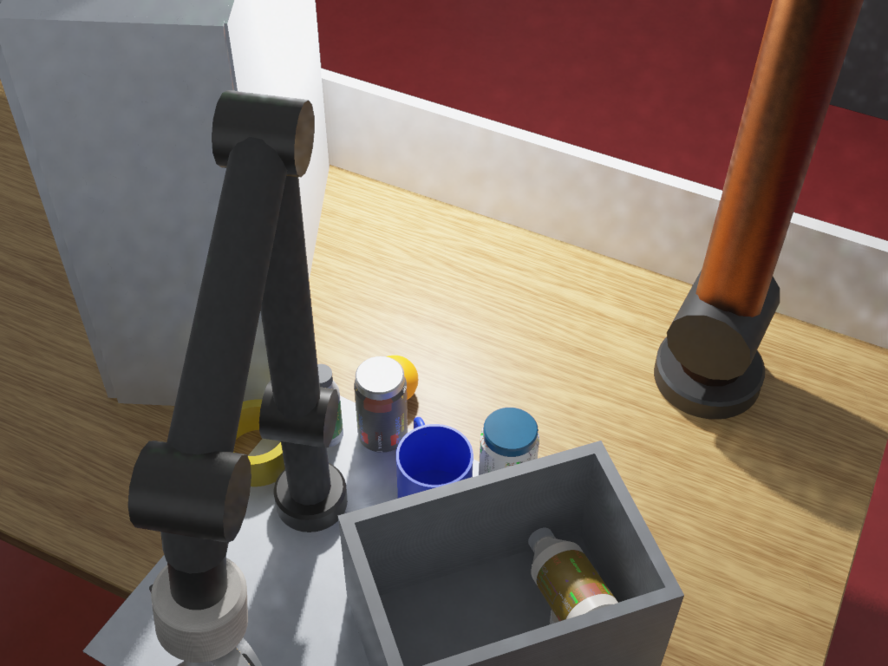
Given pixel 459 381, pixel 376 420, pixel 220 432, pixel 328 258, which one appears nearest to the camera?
pixel 220 432

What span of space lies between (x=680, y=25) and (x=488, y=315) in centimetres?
191.5

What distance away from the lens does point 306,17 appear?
1541 mm

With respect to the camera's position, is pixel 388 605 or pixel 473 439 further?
pixel 473 439

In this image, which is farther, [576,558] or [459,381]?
[459,381]

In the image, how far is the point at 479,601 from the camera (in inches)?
52.22

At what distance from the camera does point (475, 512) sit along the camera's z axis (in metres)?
1.266

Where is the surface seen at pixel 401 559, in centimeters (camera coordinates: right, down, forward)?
(-4.8, 25.2, 128.7)

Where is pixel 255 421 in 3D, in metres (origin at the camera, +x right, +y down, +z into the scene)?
(-0.240, 0.112, 1.475)

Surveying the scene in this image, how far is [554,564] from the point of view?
49.59 inches

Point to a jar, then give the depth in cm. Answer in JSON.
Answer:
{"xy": [381, 403], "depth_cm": 138.7}

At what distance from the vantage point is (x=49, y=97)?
1.147 m

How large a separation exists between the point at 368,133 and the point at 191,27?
26.99 inches

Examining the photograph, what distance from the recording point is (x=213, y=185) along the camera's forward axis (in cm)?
122.3

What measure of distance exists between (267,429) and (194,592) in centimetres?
35.4

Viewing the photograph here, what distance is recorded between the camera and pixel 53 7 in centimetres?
109.3

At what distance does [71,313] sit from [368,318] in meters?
0.416

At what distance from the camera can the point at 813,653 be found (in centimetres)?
129.2
